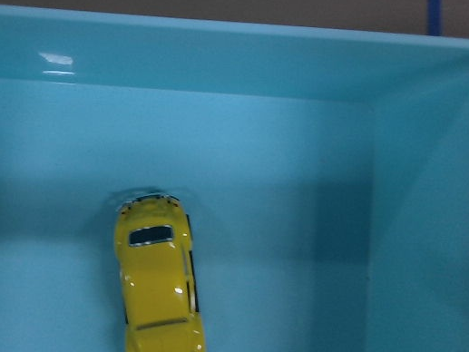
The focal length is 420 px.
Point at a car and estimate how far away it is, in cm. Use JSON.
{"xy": [153, 240], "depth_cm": 23.9}
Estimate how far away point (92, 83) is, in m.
0.282
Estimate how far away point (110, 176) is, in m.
0.277
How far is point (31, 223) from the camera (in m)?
0.273
